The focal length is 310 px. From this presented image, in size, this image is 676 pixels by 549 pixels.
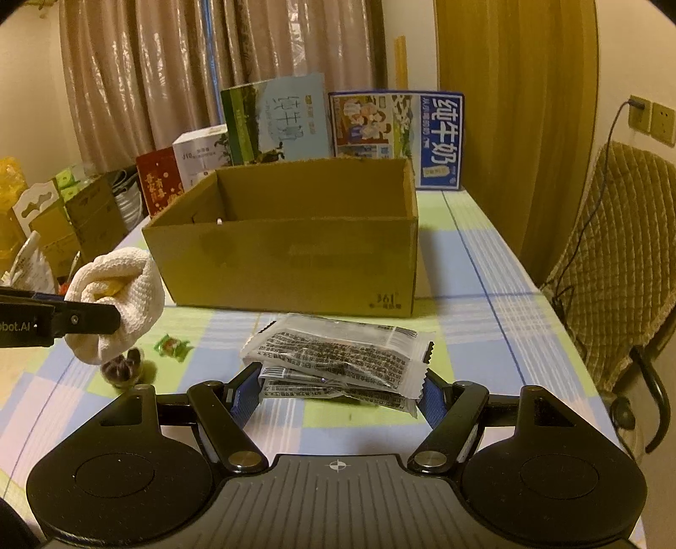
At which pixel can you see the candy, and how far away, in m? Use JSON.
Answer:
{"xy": [170, 346], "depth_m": 0.342}

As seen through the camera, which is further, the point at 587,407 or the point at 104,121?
the point at 104,121

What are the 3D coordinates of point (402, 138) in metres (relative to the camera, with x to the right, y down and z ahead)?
(0.135, -0.319, 0.593)

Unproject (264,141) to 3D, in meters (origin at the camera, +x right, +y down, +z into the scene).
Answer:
(-0.146, -0.303, 0.573)

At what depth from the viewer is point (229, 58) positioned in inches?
44.20

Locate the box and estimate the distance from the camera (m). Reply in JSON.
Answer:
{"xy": [296, 258], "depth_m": 0.333}

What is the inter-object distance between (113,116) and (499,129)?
189.3cm

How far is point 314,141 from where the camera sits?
1.897ft

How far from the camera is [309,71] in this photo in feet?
3.89

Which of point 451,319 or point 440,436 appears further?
point 451,319

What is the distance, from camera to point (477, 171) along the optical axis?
71.5 centimetres

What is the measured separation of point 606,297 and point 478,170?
18.65 inches

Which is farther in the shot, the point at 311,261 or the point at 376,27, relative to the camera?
the point at 376,27

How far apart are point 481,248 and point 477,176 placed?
1.191 feet

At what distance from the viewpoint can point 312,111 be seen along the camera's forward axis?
53.7 centimetres

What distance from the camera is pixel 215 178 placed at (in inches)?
19.45

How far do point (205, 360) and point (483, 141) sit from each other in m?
0.76

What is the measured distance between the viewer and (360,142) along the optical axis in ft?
2.00

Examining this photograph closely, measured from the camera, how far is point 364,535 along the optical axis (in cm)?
3.8
